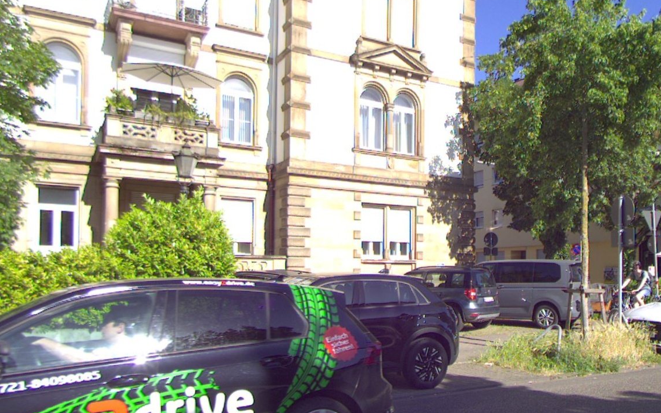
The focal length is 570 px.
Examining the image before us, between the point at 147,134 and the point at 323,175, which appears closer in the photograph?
the point at 147,134

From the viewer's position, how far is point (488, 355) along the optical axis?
31.9ft

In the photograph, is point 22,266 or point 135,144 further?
point 135,144

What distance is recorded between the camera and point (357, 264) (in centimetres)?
1954

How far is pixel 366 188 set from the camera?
65.4ft

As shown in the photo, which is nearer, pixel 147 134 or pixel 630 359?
pixel 630 359

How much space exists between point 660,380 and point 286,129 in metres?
13.7

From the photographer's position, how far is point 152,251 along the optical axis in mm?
10784

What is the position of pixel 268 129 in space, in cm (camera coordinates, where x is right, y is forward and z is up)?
(-206, 2010, 250)

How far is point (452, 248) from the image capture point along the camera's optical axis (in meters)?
21.3

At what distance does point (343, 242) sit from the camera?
19328mm

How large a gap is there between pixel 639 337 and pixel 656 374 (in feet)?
7.14

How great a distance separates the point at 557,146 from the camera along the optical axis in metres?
11.1

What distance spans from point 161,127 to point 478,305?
10.0m

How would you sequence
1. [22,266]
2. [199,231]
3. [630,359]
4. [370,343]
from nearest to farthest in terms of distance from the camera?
[370,343] → [630,359] → [22,266] → [199,231]

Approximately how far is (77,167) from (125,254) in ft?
26.0

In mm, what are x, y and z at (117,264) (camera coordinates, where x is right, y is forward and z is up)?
(-3824, 10699, -1022)

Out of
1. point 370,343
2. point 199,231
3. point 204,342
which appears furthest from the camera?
point 199,231

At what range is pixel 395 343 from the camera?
4261mm

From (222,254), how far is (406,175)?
10419 mm

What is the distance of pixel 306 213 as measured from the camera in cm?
1891

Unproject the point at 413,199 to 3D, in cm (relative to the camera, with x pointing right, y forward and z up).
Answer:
(304, 2073, 25)

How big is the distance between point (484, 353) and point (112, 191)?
11.2 meters
